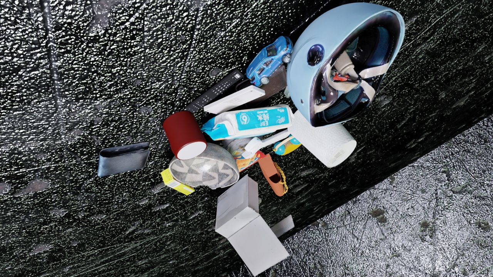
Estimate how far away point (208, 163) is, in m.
0.87
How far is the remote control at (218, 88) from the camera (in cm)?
75.4
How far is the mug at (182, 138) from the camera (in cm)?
78.7
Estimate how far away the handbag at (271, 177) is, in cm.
124.3
